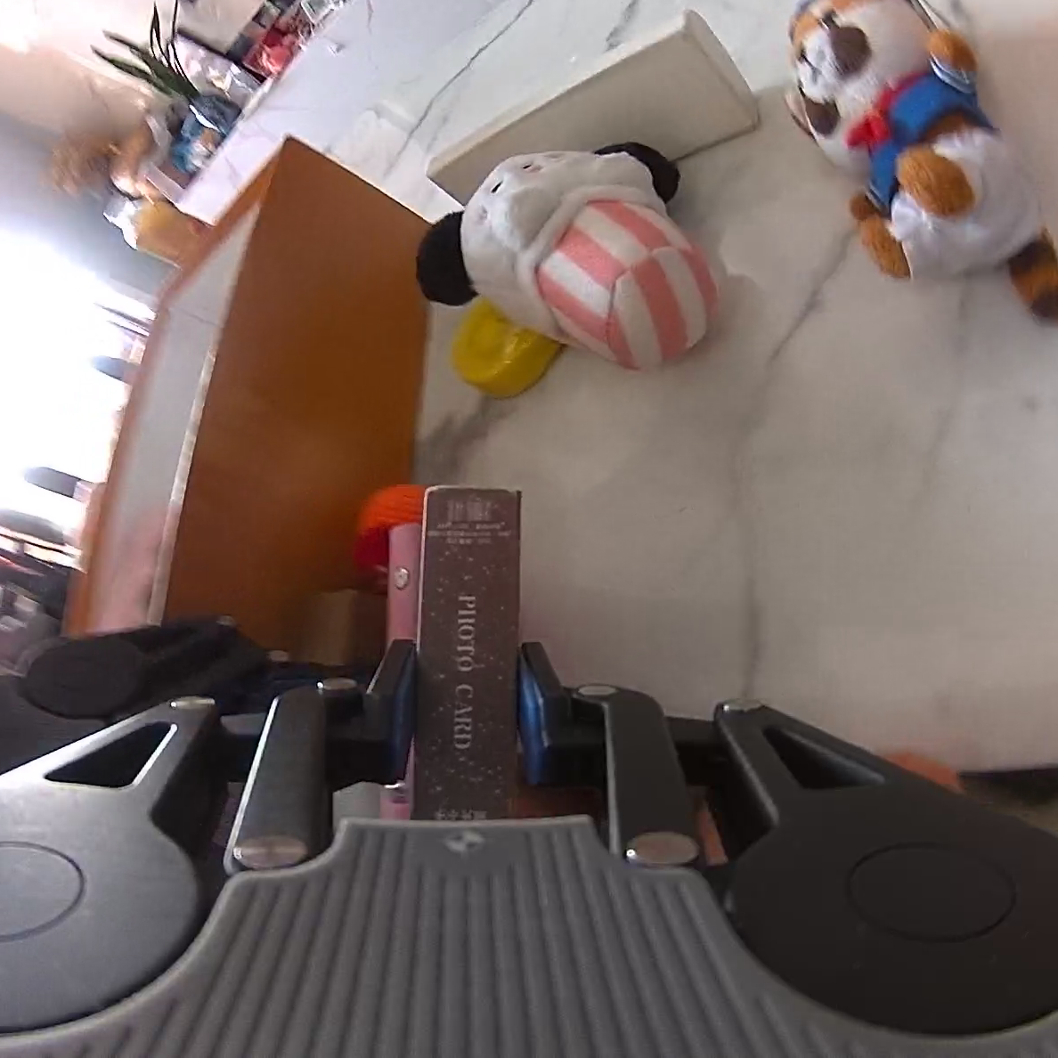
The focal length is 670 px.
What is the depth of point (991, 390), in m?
0.14
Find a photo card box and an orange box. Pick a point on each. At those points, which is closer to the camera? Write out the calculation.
Photo card box: pixel (467, 647), depth ≈ 12.3 cm
Orange box: pixel (302, 326), depth ≈ 30.4 cm
Comparison: 12.3 < 30.4
Closer: photo card box
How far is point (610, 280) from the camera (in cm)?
19.1
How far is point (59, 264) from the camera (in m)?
2.24
